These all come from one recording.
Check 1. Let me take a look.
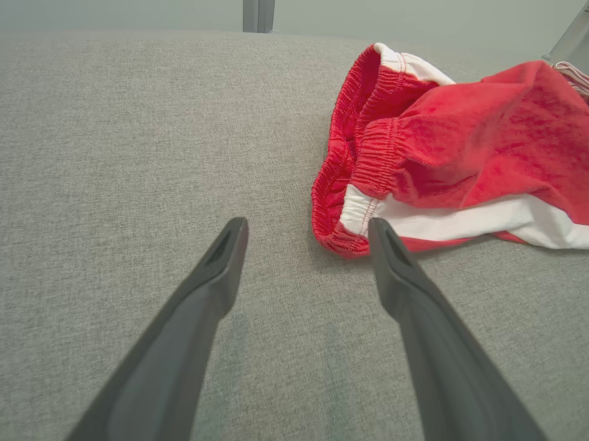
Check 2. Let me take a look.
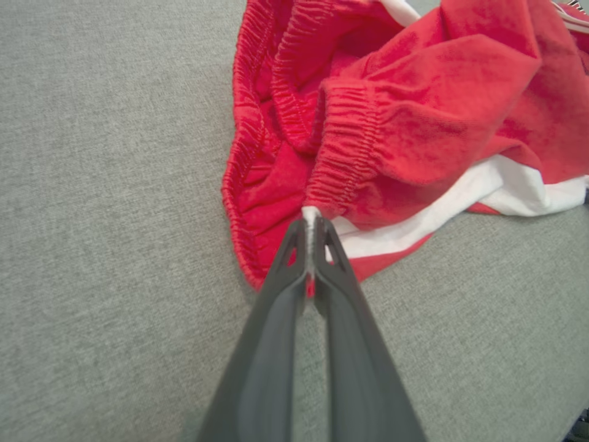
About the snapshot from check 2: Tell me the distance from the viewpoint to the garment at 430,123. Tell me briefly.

Roughly 99 millimeters.

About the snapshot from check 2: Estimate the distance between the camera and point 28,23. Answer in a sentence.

That's 167 millimeters.

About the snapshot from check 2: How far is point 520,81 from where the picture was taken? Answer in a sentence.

That's 101 millimeters.

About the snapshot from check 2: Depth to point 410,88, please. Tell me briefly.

Around 103 millimeters.

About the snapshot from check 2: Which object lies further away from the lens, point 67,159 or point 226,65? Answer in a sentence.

It would be point 226,65.

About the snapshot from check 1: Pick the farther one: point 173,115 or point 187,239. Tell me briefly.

Probably point 173,115.

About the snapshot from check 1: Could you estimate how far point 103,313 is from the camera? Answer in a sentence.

It's roughly 147 millimeters from the lens.

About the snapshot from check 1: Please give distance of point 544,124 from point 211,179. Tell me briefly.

Around 223 millimeters, point to point.

